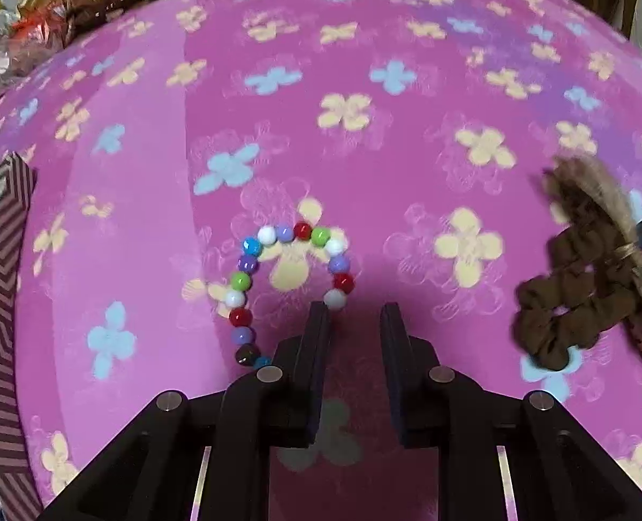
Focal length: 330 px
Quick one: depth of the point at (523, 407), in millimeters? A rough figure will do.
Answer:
63 mm
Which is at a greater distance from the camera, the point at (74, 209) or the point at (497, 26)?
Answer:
the point at (497, 26)
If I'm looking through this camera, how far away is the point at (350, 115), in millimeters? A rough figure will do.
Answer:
202 mm
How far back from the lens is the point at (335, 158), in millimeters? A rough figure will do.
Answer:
187 mm
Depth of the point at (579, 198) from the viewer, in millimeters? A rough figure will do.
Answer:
151 mm
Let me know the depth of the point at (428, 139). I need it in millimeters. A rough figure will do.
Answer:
188 mm
